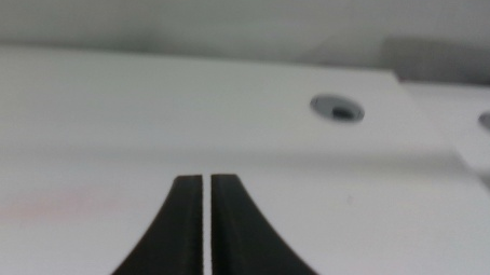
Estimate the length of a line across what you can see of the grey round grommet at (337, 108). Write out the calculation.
Real size: about 5.6 cm
Endpoints: (311, 103), (363, 113)
Size in the image = sqrt((363 - 311)^2 + (113 - 103)^2) = 53 px
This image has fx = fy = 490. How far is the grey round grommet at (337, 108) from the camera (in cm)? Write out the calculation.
Distance from the camera = focal length * real size / size in the image = 490 * 5.6 / 53 = 51.8 cm
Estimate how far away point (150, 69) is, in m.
0.569
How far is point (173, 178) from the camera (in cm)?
39.8
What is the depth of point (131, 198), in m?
0.371
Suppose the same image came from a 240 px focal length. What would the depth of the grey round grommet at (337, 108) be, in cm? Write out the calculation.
Distance from the camera = focal length * real size / size in the image = 240 * 5.6 / 53 = 25.4 cm
